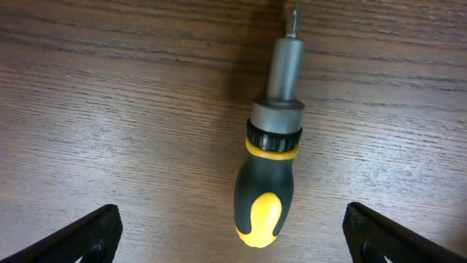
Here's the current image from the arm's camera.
(1) In this wrist-cam shot, is the yellow-and-black screwdriver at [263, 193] right of the fingers? Yes or no?
Solution: Yes
(2) Tool tip moves 3cm along its heading. Still short of the yellow-and-black screwdriver afterwards? Yes or no?
Solution: No
